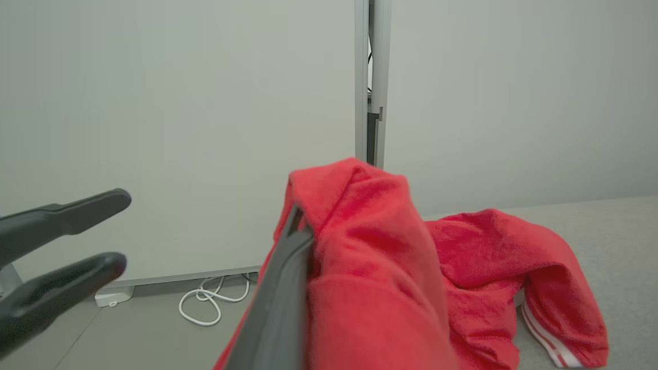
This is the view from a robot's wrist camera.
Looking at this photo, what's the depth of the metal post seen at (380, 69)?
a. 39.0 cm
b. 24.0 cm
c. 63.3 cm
c
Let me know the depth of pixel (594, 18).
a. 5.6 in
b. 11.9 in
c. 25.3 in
c
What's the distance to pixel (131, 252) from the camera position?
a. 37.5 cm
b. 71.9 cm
b
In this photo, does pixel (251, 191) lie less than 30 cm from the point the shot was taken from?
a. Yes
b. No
b
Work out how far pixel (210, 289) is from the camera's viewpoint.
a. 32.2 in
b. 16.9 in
a
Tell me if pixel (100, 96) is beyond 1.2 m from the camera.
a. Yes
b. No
b
